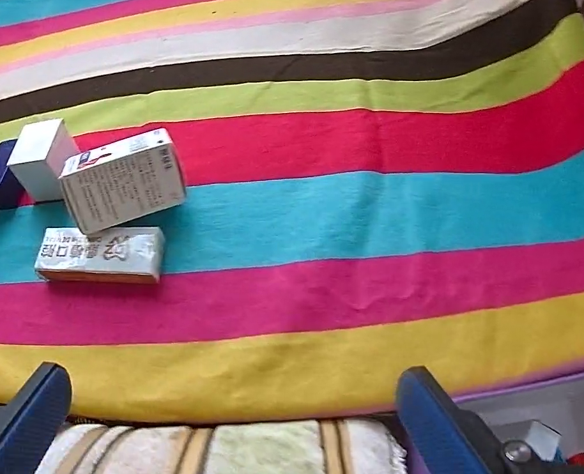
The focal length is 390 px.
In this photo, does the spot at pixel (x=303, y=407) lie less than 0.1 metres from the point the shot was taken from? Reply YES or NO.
NO
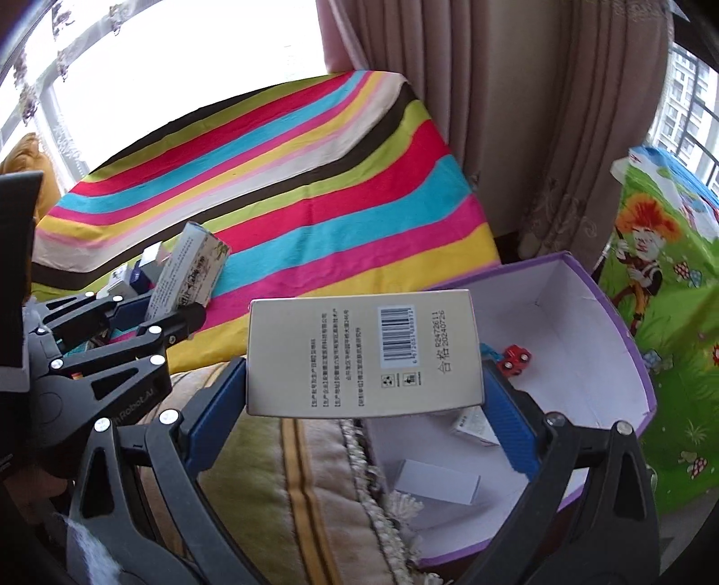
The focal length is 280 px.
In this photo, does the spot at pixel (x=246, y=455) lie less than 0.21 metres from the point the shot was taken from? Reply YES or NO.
YES
